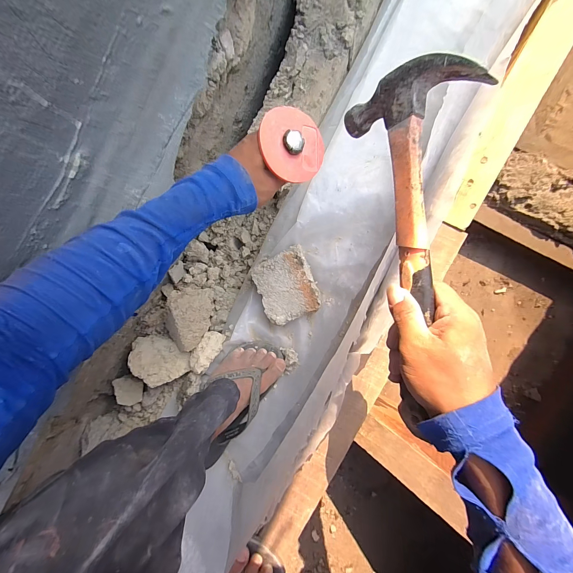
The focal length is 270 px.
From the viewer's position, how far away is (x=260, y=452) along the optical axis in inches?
19.06

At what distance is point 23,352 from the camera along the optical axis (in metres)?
0.19

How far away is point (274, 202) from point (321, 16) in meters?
0.27

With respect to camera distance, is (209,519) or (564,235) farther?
(564,235)

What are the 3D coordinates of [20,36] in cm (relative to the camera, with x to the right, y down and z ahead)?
(-16.6, -15.6, 16.8)

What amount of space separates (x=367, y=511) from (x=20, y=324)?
0.89 meters

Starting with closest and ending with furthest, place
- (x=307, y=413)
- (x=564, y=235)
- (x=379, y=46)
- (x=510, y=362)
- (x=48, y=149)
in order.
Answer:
1. (x=48, y=149)
2. (x=307, y=413)
3. (x=379, y=46)
4. (x=564, y=235)
5. (x=510, y=362)

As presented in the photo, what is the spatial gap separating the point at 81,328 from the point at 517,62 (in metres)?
0.61

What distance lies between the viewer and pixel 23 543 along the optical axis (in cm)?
12.7

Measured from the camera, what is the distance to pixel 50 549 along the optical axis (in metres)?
0.13

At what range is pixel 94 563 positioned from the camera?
0.12m

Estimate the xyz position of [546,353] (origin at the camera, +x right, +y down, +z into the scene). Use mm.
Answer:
(638, 165, 662)

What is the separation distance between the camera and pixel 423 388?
20.0cm

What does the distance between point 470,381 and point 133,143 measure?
37.0 centimetres

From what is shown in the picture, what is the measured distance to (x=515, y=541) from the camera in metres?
0.16

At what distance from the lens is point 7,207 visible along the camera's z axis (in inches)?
8.14

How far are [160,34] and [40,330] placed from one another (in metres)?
0.28

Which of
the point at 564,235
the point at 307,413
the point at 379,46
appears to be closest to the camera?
the point at 307,413

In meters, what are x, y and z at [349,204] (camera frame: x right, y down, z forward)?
(0.103, -0.134, 0.440)

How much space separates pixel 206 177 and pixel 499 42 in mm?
464

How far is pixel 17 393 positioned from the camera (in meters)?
0.18

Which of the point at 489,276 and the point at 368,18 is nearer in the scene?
the point at 368,18

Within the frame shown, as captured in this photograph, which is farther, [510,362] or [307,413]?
[510,362]
